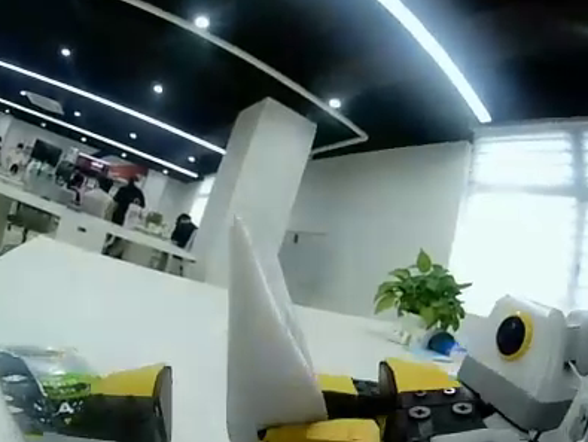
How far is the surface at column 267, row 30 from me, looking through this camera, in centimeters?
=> That's 228.5 cm.
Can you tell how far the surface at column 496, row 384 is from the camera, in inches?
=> It's roughly 5.2 in from the lens.
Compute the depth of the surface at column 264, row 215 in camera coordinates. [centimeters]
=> It's 294.7 cm away.
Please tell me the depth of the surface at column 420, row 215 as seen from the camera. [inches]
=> I'd say 112.0 in.
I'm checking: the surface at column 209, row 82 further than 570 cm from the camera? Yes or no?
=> no
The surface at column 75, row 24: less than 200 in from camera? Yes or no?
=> yes
